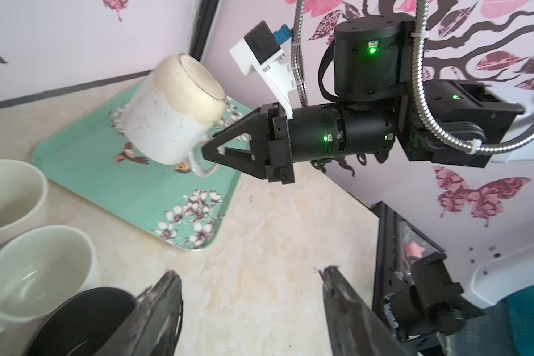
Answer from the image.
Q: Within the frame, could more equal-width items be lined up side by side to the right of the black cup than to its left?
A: yes
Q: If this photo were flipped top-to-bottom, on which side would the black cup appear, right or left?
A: left
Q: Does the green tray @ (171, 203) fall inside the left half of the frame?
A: yes
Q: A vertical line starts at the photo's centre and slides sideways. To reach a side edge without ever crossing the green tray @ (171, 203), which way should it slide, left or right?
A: right
